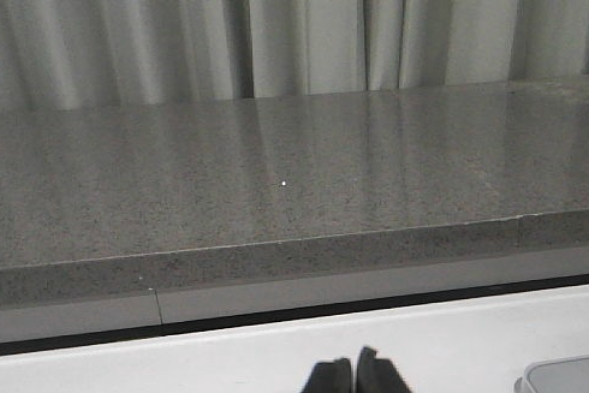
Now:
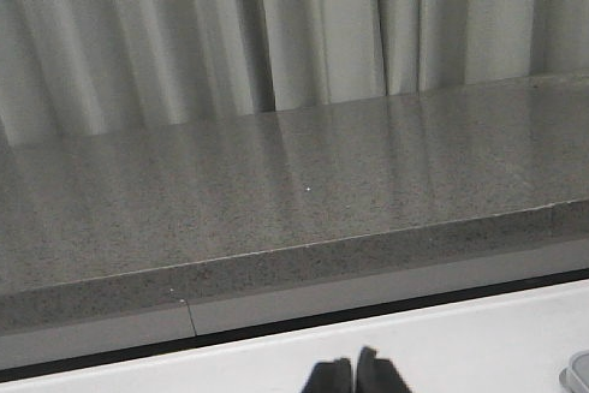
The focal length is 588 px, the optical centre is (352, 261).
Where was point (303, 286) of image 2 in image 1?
[272, 281]
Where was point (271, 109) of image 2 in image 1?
[249, 96]
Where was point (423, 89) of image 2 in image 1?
[403, 87]
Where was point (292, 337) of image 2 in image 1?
[259, 330]
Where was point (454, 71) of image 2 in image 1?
[435, 71]
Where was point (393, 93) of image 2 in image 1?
[373, 88]
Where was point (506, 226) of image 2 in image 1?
[474, 234]
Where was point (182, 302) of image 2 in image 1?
[150, 290]
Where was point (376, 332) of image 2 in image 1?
[343, 330]
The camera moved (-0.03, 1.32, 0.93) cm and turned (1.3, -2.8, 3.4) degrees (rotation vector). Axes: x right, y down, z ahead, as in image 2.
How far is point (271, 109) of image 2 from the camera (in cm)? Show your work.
Same point in image 1: (249, 96)
Lens distortion: small
Without the rotation = (249, 96) rotated by (-1.3, 2.8, -3.4) degrees = (270, 117)
Shift in y = 117 - 109 = 8 px, too small to triangulate
Estimated depth: about 115.2 cm
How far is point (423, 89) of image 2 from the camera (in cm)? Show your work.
Same point in image 1: (403, 87)
Lens distortion: small
Without the rotation = (403, 87) rotated by (-1.3, 2.8, -3.4) degrees = (422, 97)
Shift in y = 97 - 89 = 8 px, too small to triangulate
Estimated depth: about 115.9 cm
